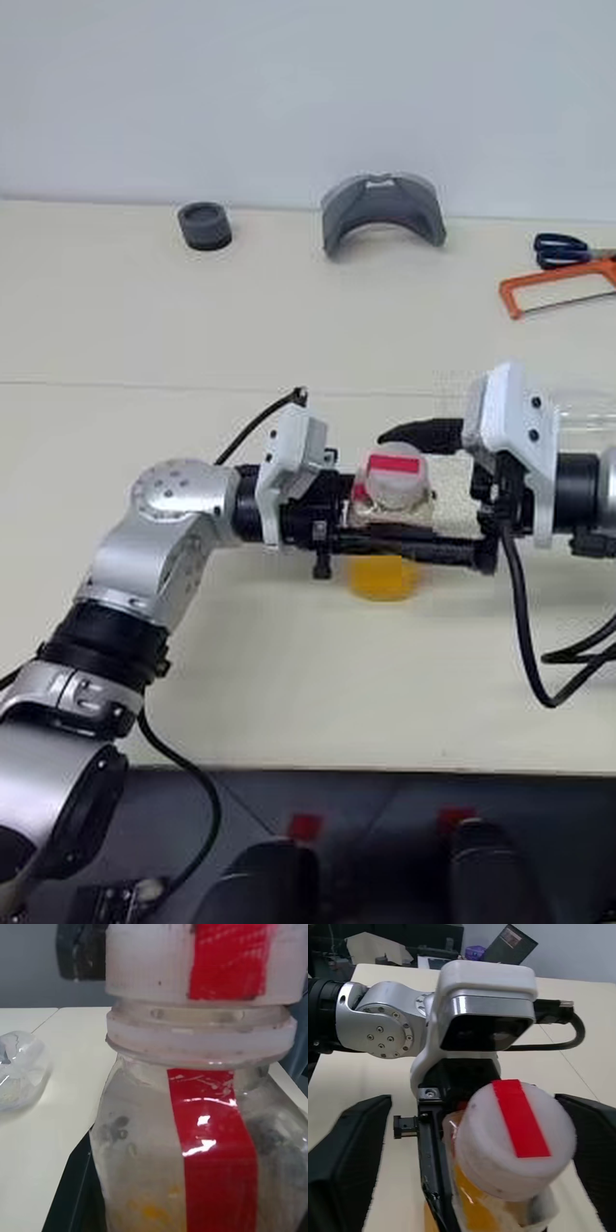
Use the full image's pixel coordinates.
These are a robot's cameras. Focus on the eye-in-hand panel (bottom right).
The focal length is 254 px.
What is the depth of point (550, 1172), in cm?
7.2
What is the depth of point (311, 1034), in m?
0.212
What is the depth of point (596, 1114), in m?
0.074
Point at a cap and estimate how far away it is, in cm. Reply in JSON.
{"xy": [512, 1139], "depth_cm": 7.4}
